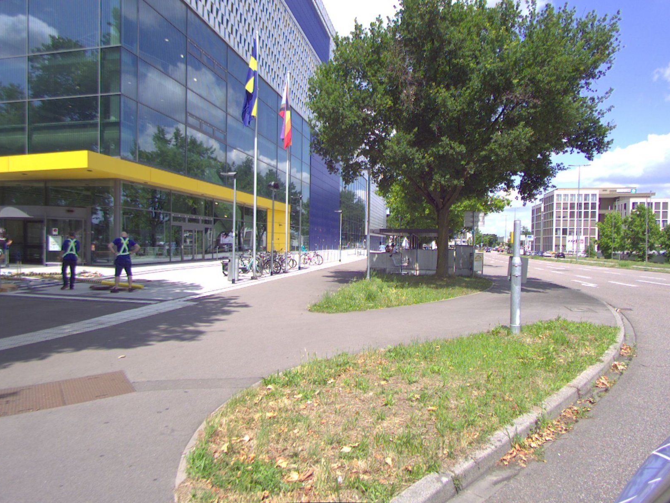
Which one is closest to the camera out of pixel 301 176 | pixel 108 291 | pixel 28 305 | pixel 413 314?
pixel 413 314

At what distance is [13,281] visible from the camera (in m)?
12.9

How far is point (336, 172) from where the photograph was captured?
59.2 feet

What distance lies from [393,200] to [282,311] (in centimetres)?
3446

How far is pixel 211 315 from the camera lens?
9.16m

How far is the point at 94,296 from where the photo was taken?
11872 millimetres

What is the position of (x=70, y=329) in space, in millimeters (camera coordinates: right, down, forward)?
(-4828, 1376, 7581)

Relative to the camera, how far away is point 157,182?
2263cm

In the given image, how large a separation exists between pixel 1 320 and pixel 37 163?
1361cm

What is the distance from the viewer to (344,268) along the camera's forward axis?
26327mm

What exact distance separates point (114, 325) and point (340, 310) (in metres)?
4.88

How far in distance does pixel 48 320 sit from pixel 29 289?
6.11 m

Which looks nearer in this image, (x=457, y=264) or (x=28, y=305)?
(x=28, y=305)

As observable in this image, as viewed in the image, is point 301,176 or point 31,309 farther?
point 301,176

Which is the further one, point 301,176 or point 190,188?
point 301,176

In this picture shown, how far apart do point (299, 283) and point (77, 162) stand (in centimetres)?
1112

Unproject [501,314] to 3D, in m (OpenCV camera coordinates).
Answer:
(3.64, 1.32, 9.16)

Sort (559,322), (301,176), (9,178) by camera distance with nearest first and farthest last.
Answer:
(559,322)
(9,178)
(301,176)

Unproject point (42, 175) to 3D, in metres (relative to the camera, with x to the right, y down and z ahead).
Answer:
(-14.67, -3.66, 20.74)

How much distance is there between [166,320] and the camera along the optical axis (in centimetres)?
848

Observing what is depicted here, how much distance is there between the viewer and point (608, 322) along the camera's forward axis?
27.5ft

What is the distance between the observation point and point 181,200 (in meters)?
52.3

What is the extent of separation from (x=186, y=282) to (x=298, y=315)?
7725 millimetres
